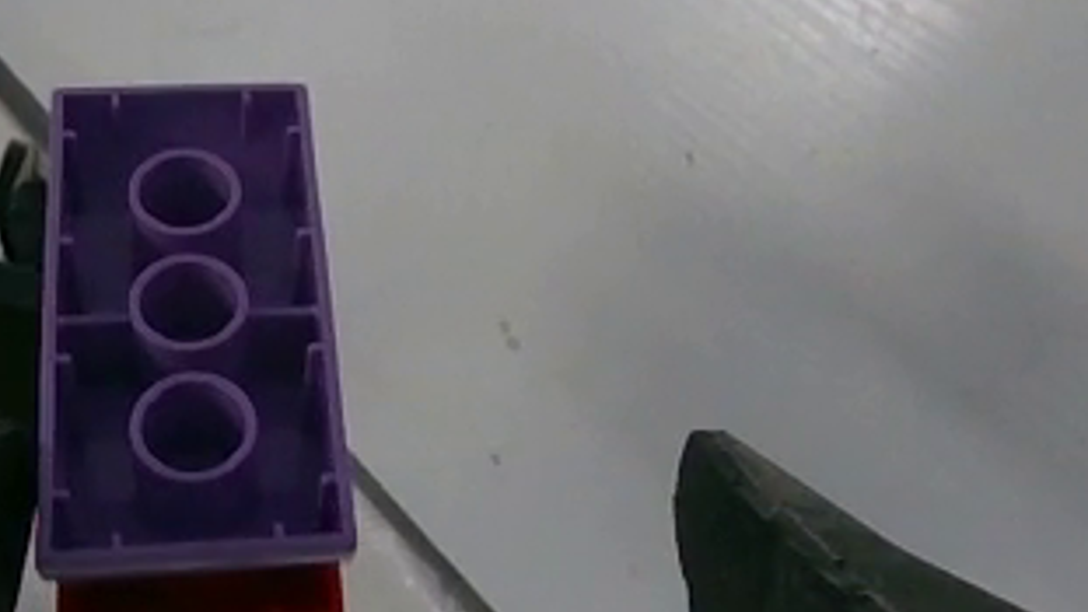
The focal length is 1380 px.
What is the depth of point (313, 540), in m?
0.144
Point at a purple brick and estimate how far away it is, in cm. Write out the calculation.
Location: (187, 414)
Endpoints: (47, 333), (330, 333)
Size in pixels = 330 - 47 = 283 px
Physical size: about 3.1 cm
Distance from the camera = focal length * physical size / size in pixels = 1380 * 3.1 / 283 = 15.1 cm
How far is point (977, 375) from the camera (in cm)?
29.6
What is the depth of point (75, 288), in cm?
15.9
